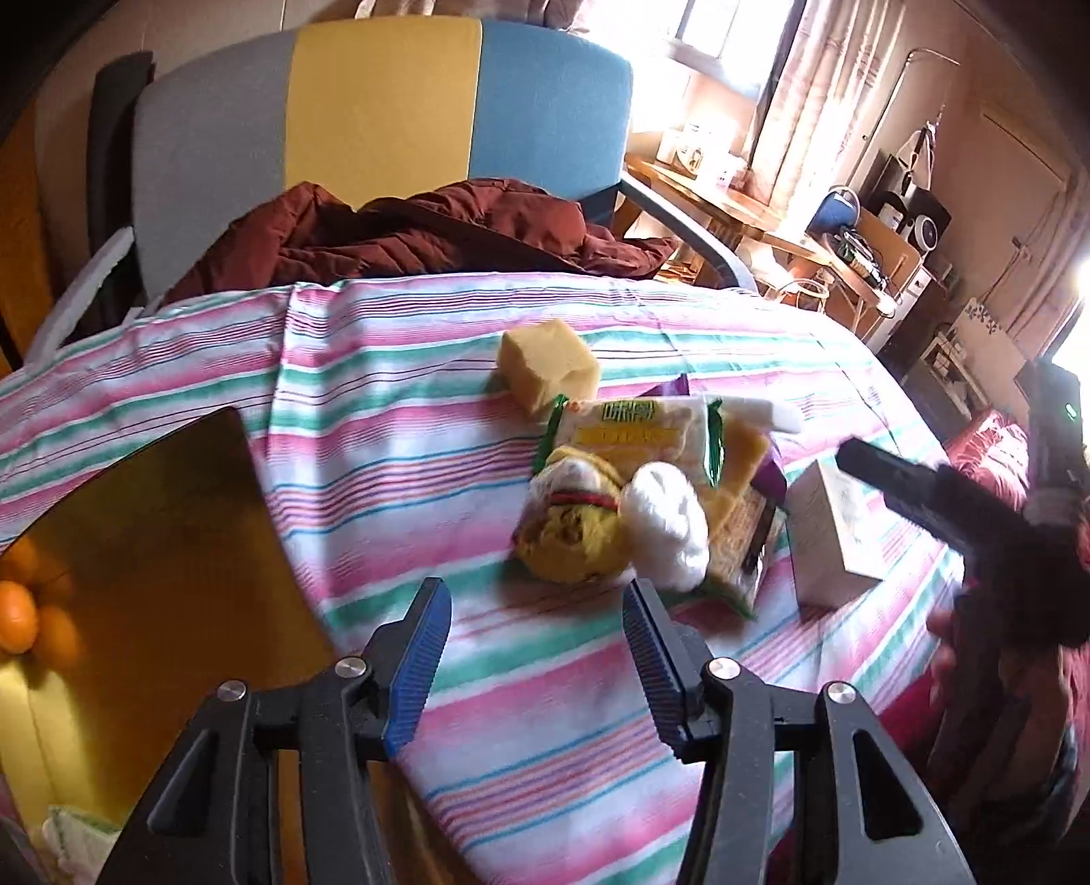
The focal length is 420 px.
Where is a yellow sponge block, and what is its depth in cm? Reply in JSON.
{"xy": [549, 365], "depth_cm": 26.7}
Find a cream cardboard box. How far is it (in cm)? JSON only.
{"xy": [835, 535], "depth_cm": 22.3}
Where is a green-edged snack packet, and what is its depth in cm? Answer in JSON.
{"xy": [627, 426], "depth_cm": 23.5}
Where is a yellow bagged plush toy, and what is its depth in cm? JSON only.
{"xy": [569, 528], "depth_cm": 18.9}
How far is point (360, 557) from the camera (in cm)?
20.2
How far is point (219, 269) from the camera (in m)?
0.34
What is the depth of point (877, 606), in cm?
25.2
